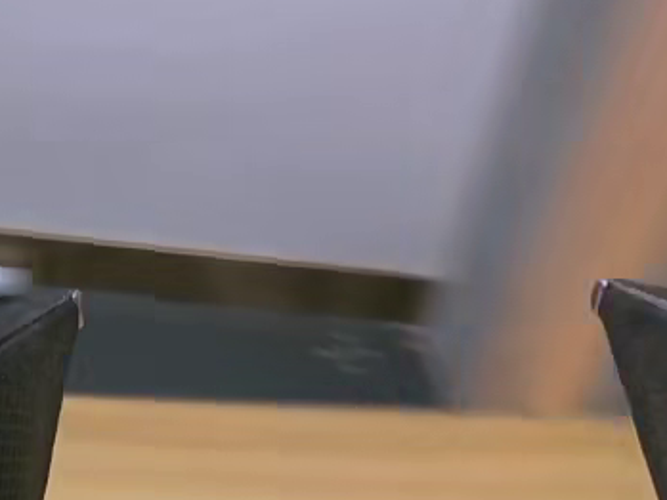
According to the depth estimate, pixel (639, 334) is 9.8 centimetres from the camera.
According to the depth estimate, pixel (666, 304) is 9.2 centimetres from the camera.
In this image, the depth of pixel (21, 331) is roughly 8.1 centimetres.
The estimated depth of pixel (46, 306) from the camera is 9.1 centimetres.
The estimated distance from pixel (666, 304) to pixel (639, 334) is 0.7 centimetres.
